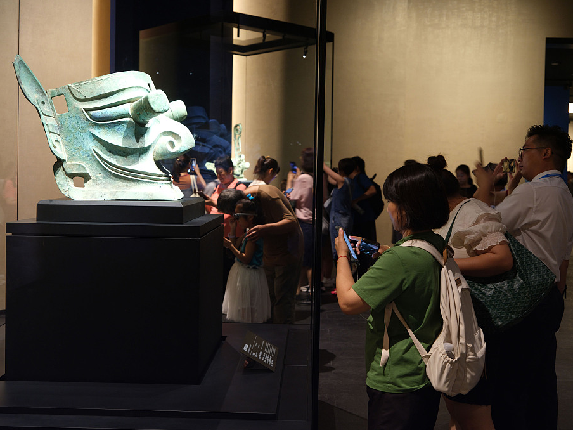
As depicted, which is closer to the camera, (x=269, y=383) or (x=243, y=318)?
(x=269, y=383)

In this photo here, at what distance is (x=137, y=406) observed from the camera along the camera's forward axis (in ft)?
6.81

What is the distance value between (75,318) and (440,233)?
5.08 feet

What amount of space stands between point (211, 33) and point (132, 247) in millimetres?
2054

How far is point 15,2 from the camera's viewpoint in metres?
2.86

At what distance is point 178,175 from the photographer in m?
3.87

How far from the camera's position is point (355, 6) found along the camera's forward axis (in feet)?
21.4

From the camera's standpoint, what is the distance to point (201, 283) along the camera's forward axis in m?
2.36

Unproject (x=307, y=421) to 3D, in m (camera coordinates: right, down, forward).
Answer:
(0.07, 0.74, 2.04)

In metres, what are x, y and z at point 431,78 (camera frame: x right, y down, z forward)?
(1.74, -1.62, 6.74)

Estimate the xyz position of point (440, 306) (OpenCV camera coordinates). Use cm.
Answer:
(43, 26, 159)

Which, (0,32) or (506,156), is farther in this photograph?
(506,156)

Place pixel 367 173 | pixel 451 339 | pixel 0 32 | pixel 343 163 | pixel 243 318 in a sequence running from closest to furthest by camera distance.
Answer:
pixel 451 339 < pixel 0 32 < pixel 243 318 < pixel 343 163 < pixel 367 173

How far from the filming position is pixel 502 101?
6.66 m

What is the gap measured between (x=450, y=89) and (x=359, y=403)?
4626mm

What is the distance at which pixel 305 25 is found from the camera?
2937mm

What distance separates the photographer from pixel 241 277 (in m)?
3.34

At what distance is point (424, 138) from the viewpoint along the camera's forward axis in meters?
6.83

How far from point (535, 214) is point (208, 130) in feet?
7.60

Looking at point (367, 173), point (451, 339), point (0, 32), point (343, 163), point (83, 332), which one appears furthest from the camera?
point (367, 173)

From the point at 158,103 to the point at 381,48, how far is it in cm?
471

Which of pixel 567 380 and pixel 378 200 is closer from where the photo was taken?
pixel 567 380

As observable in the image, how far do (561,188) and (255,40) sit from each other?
6.89 ft
